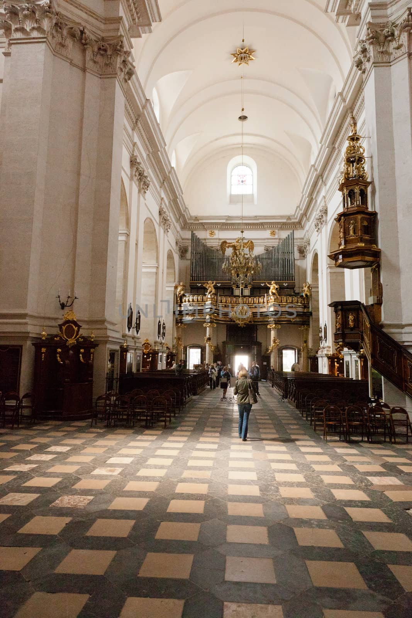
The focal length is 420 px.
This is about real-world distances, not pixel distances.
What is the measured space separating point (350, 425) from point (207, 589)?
5.65 m

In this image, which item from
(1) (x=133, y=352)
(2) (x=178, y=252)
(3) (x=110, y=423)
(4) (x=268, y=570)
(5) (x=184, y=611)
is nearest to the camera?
(5) (x=184, y=611)

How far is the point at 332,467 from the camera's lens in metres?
5.70

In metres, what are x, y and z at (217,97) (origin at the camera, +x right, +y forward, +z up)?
(0.61, 22.86, 11.53)

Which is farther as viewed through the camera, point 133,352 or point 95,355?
point 133,352

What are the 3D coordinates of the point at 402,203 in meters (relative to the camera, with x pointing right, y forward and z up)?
(4.86, 10.34, 2.60)

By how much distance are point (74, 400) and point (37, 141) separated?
20.5ft

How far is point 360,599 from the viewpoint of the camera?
258cm

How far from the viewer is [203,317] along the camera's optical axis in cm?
2505

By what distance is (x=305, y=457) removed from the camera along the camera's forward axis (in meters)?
6.30

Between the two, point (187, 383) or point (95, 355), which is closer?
point (95, 355)

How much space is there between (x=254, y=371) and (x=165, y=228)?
10369 millimetres

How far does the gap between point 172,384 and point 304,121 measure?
57.0 feet

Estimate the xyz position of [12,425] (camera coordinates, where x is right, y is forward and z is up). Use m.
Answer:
(-3.63, 7.87, -2.20)

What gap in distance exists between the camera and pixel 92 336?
1000cm

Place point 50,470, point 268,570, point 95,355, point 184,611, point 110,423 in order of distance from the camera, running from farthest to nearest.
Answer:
1. point 95,355
2. point 110,423
3. point 50,470
4. point 268,570
5. point 184,611

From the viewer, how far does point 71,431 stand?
310 inches

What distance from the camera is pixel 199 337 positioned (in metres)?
29.9

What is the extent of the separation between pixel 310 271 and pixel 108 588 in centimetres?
2473

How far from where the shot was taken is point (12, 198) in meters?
9.96

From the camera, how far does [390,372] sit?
30.2 feet

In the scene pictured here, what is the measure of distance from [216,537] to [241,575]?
23.4 inches

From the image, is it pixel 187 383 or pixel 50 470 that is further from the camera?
pixel 187 383
